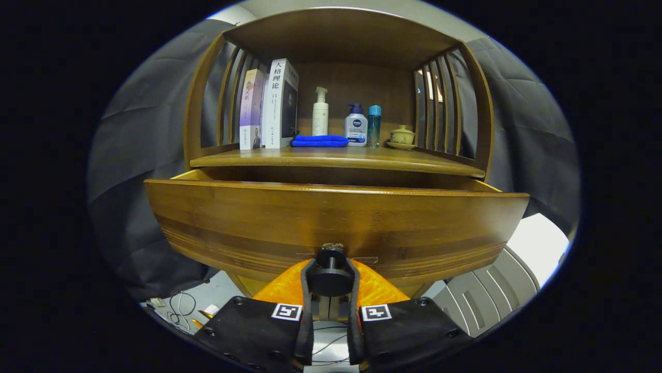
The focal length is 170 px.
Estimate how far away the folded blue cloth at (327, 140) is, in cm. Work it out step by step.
Actual size ≈ 13.4 cm
Edges: (292, 140), (348, 140)
Apparent size = 348 - 292 = 56 px
Distance = focal length · actual size / apparent size = 170 · 13.4 / 56 = 40.7 cm
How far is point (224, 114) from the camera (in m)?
0.29
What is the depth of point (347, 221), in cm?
12.3
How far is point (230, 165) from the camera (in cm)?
22.5
